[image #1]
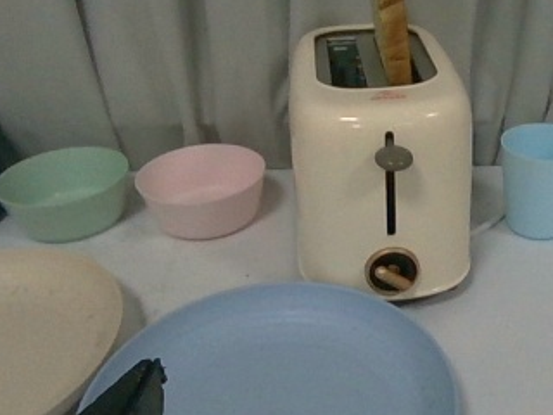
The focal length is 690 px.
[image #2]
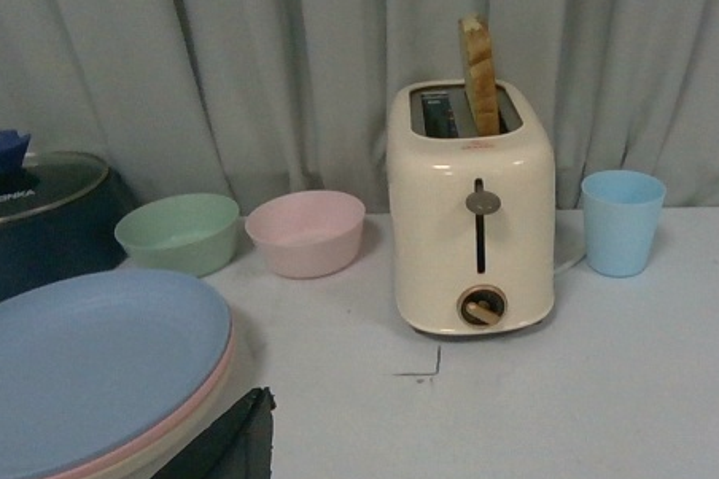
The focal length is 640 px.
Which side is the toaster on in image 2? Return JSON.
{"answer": "right"}
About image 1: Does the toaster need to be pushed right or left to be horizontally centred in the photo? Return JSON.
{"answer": "left"}
